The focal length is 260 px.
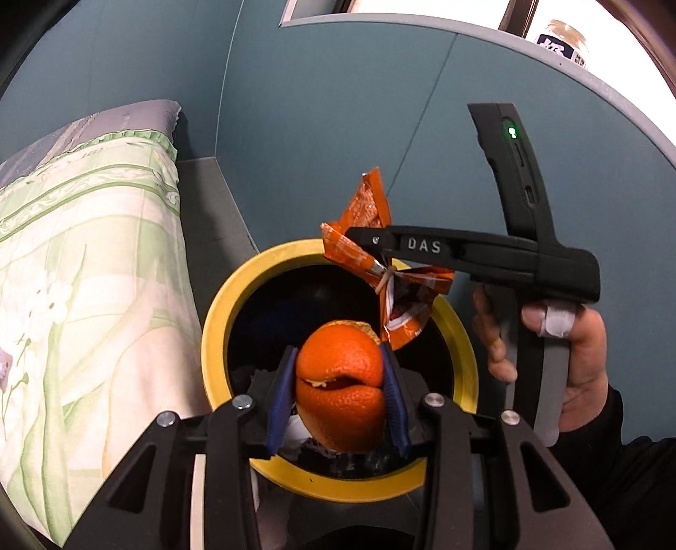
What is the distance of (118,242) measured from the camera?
0.780 feet

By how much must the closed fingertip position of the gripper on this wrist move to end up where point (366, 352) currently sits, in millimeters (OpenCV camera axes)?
(12, -8, -25)

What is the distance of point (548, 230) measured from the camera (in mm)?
90

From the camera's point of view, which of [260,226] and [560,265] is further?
[260,226]

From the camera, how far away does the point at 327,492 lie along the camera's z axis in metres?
0.138

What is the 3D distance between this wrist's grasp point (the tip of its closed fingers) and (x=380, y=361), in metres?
0.030

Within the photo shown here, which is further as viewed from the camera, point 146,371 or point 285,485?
point 146,371

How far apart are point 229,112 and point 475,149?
130.6 cm

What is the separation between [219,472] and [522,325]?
158 millimetres

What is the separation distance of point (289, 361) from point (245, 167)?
3.511 ft

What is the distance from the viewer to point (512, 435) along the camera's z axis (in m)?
0.055

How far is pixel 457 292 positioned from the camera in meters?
0.340

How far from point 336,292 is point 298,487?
0.239m

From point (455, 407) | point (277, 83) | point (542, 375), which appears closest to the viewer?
point (455, 407)

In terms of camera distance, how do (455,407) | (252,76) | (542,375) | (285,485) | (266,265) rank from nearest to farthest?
(455,407) → (542,375) → (285,485) → (266,265) → (252,76)

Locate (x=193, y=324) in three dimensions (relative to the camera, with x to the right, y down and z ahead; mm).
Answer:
(-178, 45, 281)

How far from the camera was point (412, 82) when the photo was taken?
281mm

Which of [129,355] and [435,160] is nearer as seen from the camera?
[129,355]

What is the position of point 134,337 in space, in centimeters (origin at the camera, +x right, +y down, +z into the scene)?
(-19.5, 4.7, 18.9)

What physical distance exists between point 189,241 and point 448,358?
1044 millimetres

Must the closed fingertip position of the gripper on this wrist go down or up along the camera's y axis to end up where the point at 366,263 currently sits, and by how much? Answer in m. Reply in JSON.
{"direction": "up", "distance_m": 0.053}

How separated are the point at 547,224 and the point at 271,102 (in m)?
0.837

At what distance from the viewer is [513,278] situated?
0.097 m

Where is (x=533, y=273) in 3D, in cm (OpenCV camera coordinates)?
(8.9, -0.6, 9.3)

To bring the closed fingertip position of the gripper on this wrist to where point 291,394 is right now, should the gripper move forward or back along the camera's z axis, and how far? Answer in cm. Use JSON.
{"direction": "back", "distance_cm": 3.2}

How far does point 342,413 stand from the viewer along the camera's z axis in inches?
3.55

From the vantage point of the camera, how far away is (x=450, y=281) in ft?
0.576
